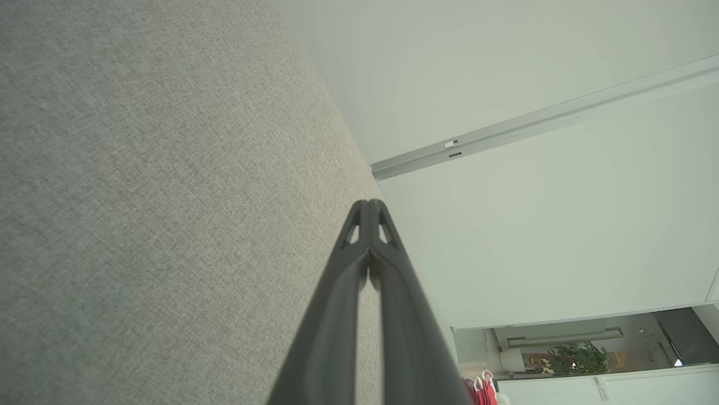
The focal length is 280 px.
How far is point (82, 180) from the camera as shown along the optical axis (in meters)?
0.110

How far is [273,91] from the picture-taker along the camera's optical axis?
24.6 cm

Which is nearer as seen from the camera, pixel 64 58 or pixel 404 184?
pixel 64 58

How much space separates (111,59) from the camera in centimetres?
13.0

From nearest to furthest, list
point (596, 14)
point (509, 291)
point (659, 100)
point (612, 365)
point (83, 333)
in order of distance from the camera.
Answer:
point (83, 333)
point (596, 14)
point (659, 100)
point (509, 291)
point (612, 365)

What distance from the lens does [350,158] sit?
37.1 centimetres

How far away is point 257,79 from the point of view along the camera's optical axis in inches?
9.04

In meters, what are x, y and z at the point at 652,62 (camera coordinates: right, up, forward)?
(0.618, 0.278, 0.543)

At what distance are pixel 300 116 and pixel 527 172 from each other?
27.96 inches

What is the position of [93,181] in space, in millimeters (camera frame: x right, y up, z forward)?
(-116, 5, 113)

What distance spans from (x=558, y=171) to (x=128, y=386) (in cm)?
90.9

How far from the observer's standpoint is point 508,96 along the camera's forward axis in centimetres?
63.6

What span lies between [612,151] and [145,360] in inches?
37.46

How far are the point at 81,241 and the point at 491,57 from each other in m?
0.702

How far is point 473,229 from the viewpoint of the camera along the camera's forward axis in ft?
2.981

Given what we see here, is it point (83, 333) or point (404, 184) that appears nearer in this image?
point (83, 333)

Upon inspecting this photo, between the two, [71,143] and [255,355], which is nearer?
[71,143]

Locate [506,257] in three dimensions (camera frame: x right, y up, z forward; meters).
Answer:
(0.518, -0.224, 0.964)

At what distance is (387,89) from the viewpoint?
661 millimetres

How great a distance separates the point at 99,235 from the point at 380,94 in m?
0.639

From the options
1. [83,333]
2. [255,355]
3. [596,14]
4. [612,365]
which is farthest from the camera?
[612,365]

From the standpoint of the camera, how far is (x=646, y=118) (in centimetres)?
61.8

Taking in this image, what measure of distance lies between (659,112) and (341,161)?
30.73 inches
